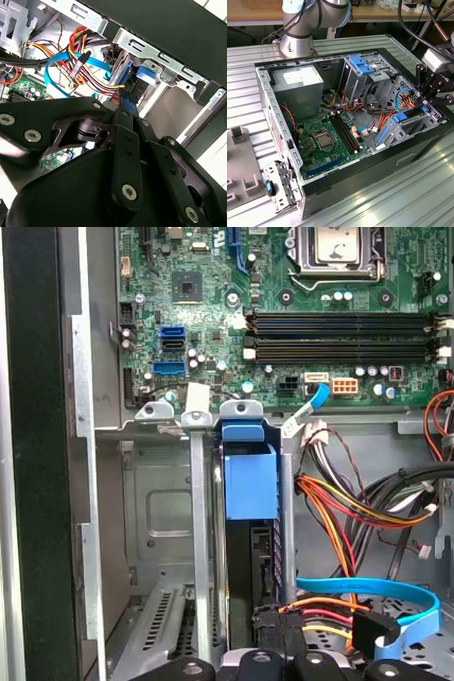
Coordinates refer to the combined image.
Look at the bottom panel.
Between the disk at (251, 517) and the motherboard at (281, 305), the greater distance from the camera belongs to the motherboard.
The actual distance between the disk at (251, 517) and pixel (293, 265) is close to 225mm.
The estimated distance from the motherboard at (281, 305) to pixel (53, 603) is 253mm.
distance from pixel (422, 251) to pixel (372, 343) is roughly 85mm
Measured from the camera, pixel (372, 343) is 309mm away.
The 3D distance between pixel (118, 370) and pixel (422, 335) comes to 228mm.
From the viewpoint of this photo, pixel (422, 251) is 317mm away.
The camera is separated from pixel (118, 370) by 309mm.
